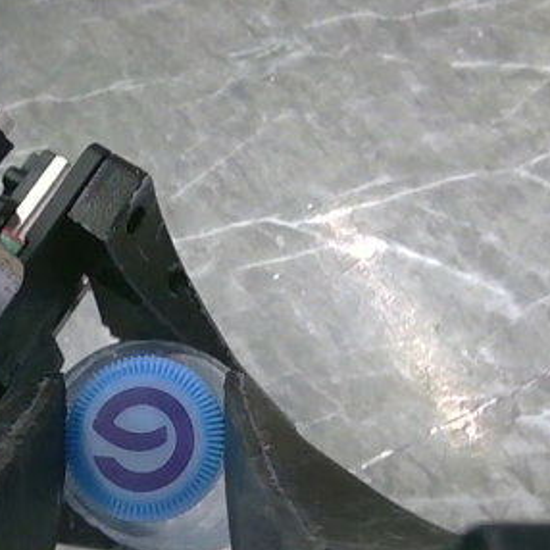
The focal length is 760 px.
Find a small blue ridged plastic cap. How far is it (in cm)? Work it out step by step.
Pixel: (149, 391)
Opposite edges: (145, 356), (145, 522)
Size in pixels = 522 − 356 = 166 px
Real size ≈ 3.2 cm
Distance = focal length × real size / size in pixels = 760 × 3.2 / 166 = 14.7 cm
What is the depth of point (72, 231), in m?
0.19
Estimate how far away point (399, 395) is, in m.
0.42
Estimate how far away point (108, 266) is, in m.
0.19
